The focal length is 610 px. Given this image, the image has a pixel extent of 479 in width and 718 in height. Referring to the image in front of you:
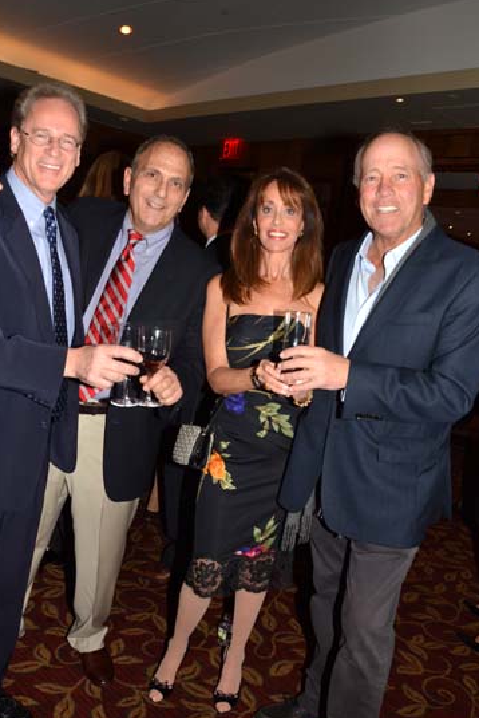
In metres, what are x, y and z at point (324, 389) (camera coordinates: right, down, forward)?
(0.25, 0.09, 1.77)

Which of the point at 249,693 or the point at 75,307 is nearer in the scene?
the point at 75,307

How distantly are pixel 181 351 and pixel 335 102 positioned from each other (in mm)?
5564

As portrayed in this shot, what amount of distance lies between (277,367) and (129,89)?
850 cm

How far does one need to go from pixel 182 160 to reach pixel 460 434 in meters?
6.73

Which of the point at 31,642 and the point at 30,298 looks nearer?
the point at 30,298

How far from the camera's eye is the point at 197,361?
95.7 inches

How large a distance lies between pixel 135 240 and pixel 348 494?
1.21 meters

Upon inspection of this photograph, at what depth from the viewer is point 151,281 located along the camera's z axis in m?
2.30

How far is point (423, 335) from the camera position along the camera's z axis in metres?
1.74

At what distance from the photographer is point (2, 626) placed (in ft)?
6.66

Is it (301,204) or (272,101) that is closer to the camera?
(301,204)

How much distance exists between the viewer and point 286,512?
2196 millimetres

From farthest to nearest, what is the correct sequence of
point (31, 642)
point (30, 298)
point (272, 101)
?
point (272, 101)
point (31, 642)
point (30, 298)

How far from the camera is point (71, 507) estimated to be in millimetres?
2373

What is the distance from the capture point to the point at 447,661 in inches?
116

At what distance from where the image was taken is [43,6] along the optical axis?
21.6 ft

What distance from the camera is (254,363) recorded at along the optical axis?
2.24 metres

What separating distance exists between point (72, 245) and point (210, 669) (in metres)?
1.84

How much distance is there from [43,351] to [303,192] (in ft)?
3.79

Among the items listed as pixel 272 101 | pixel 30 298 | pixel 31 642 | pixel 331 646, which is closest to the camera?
pixel 30 298

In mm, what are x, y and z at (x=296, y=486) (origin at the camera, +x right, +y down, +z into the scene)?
(188, 422, 2019)

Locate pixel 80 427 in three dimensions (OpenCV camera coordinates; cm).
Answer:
(-59, 26, 229)
